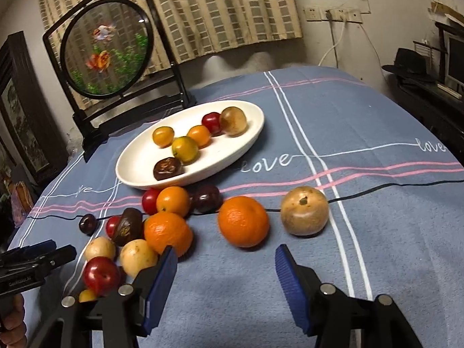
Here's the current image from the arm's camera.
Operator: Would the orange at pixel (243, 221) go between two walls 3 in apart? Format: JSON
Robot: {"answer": true}
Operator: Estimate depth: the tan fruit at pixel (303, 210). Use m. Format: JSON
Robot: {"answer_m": 0.156}
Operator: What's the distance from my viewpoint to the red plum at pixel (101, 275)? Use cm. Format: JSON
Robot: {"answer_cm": 15.9}
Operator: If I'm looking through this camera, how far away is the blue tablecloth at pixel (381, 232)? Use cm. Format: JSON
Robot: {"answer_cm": 13.7}
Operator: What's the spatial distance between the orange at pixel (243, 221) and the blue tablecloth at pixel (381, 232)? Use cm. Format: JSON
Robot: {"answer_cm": 12.0}
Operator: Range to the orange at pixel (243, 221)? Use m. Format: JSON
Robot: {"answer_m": 0.158}
